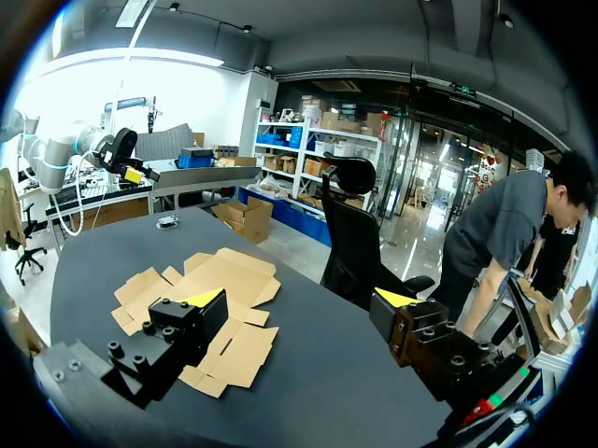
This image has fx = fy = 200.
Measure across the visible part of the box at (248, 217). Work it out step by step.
Real size: about 66.3 cm
Opposite edges: (212, 207), (269, 224)
Size in the image = sqrt((269 - 212)^2 + (224 - 207)^2) = 59 px
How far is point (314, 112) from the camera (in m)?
2.545
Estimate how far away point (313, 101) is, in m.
2.784
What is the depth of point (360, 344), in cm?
33.4
